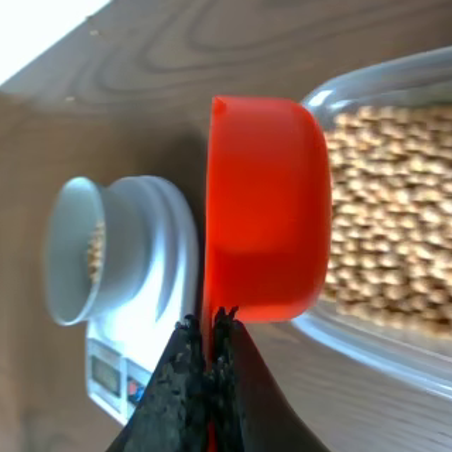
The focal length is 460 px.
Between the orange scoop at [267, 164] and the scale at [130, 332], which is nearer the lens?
The orange scoop.
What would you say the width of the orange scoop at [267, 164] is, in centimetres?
2.8 cm.
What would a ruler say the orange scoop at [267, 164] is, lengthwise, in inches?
2.1 in.
